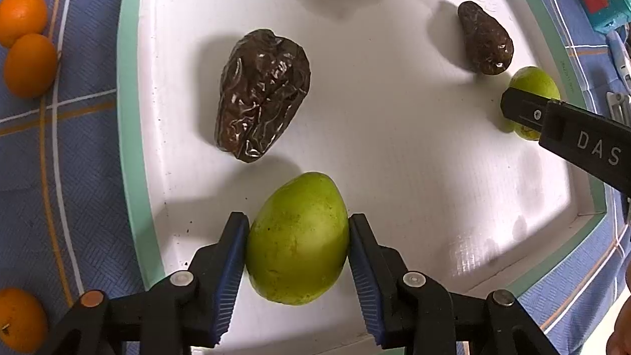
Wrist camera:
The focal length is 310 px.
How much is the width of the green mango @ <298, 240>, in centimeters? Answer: 3.5 cm
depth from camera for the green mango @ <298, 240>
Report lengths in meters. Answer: 0.097 m
